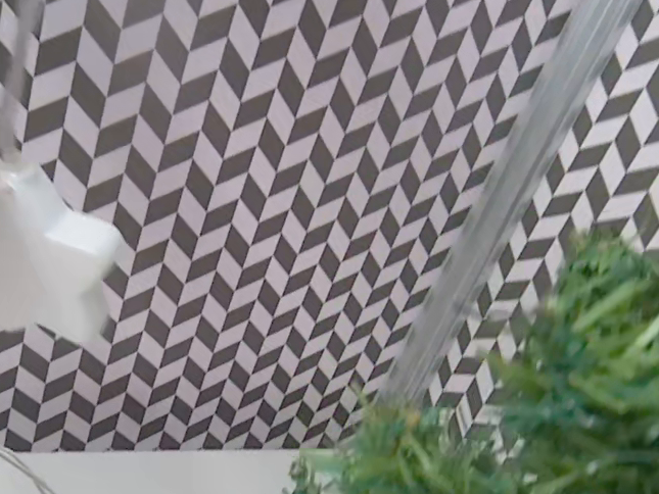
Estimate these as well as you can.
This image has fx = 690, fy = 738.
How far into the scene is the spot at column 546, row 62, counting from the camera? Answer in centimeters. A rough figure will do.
It's 74 centimeters away.
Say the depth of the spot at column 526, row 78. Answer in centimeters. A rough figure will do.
The camera is 73 centimeters from the spot at column 526, row 78.
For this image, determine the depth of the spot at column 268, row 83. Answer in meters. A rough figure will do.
Roughly 0.57 meters.
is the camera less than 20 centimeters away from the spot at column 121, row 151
No.
